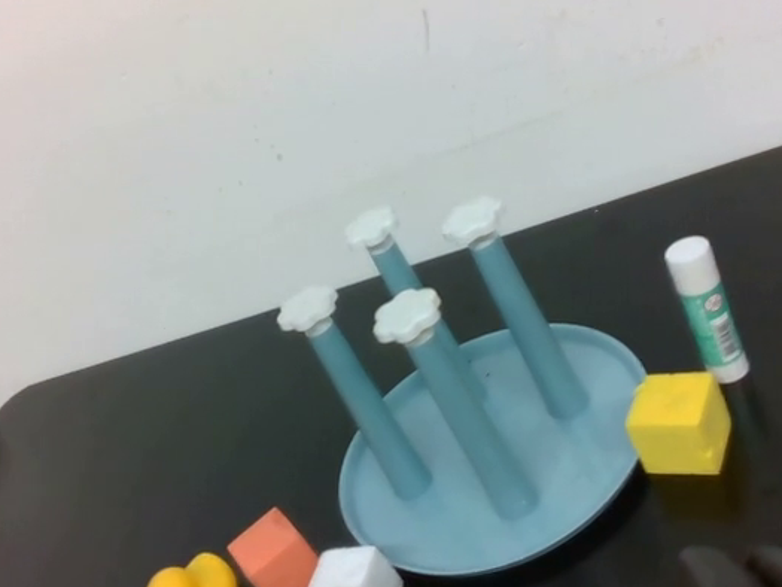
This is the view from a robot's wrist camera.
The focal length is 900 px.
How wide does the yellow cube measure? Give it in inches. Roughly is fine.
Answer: 2 inches
